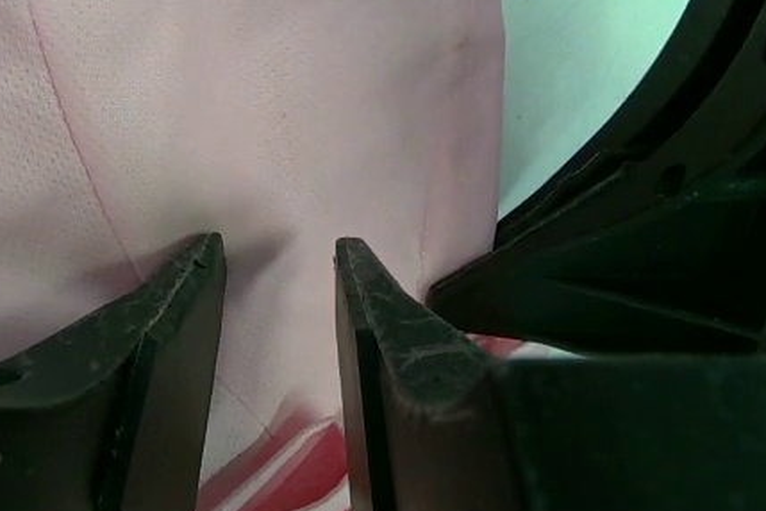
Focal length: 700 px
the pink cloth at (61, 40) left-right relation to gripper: Left.
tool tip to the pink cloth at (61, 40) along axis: 0.015 metres.
